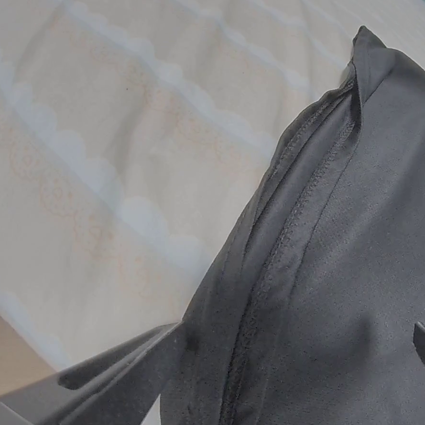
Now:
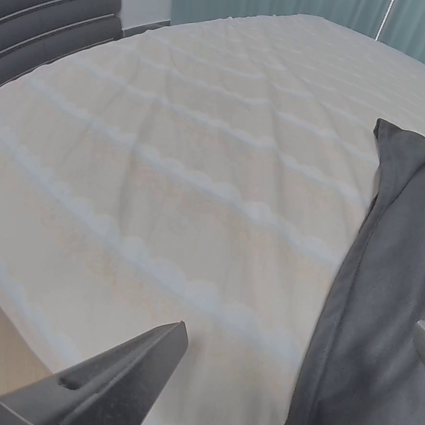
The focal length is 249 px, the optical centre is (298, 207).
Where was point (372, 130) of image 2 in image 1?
[351, 38]
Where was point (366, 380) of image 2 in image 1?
[239, 299]
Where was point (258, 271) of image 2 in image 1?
[141, 133]
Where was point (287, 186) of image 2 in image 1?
[218, 56]
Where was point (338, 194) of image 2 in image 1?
[281, 79]
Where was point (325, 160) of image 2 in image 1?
[279, 45]
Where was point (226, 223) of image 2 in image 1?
[125, 78]
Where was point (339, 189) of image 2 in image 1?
[285, 75]
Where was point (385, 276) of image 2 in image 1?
[307, 177]
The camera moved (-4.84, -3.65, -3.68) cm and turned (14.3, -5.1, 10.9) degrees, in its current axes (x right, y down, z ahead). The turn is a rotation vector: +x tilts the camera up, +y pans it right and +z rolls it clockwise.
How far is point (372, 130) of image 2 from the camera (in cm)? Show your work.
Match in image 1: (351, 38)
Lens distortion: too large to triangulate
Estimated depth ≈ 34.1 cm
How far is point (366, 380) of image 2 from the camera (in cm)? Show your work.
Match in image 1: (239, 299)
Lens distortion: too large to triangulate
Estimated depth ≈ 12.9 cm
